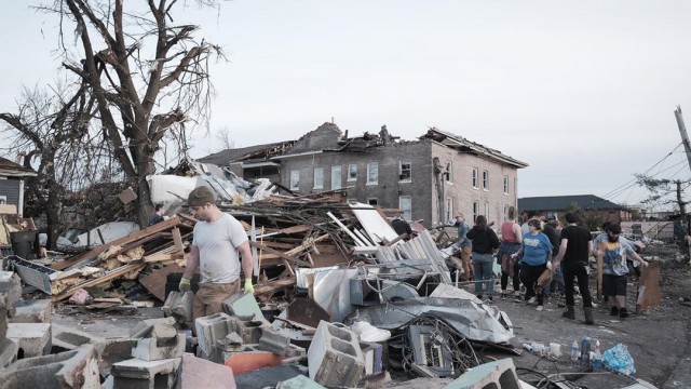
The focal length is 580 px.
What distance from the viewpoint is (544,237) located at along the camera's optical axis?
10523 mm

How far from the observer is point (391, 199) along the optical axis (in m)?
37.8

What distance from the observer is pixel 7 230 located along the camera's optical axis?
14664 mm

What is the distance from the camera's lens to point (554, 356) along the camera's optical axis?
7.04 metres

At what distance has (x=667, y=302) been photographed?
42.5 ft

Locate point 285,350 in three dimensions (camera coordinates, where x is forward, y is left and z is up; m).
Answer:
(4.70, 0.49, -1.27)

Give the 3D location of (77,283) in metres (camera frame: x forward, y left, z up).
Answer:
(9.79, 4.56, -1.51)

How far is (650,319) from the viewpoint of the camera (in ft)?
33.9

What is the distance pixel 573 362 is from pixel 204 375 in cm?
490

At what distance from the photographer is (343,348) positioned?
444 centimetres

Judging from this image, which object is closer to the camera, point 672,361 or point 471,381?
point 471,381

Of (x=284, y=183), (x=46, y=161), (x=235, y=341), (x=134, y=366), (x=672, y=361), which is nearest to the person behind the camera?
(x=134, y=366)

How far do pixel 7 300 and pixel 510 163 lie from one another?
44.6 m

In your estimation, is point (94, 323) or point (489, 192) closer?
point (94, 323)

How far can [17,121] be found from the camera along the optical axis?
69.5ft

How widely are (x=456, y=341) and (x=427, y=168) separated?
30320 mm

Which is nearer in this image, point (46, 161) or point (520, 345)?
point (520, 345)

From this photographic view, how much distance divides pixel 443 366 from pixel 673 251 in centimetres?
2962

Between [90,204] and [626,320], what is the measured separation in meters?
15.7

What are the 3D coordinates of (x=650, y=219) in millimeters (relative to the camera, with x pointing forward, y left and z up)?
(49812, -26384, -2195)

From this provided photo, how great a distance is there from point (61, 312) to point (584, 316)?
27.6ft

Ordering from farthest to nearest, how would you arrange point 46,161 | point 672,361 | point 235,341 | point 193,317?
point 46,161, point 672,361, point 193,317, point 235,341

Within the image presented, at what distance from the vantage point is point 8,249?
561 inches
